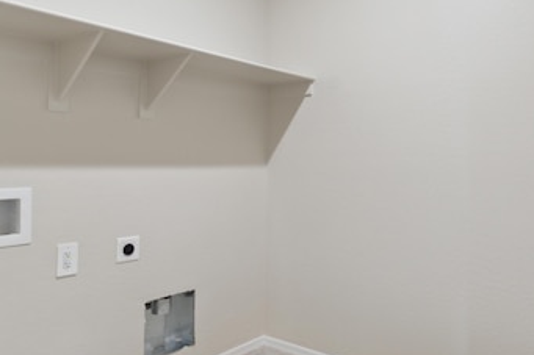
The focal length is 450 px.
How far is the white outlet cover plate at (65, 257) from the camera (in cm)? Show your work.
Edges: (67, 242), (66, 277)
Actual span ~ 14.0 cm
Span in the image = sqrt((67 - 66)**2 + (277 - 242)**2) = 35 px
Depth = focal length * actual span / span in the image = 450 * 14.0 / 35 = 180.0 cm
